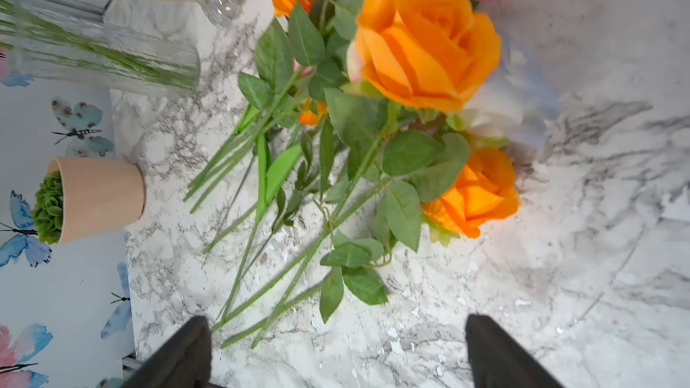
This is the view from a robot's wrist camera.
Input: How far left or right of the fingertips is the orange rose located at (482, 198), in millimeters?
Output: Maybe 88 millimeters right.
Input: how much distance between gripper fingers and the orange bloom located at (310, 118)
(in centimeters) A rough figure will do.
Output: It's 22 centimeters.
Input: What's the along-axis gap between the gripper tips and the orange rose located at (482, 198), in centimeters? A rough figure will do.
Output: Still 10 centimeters.
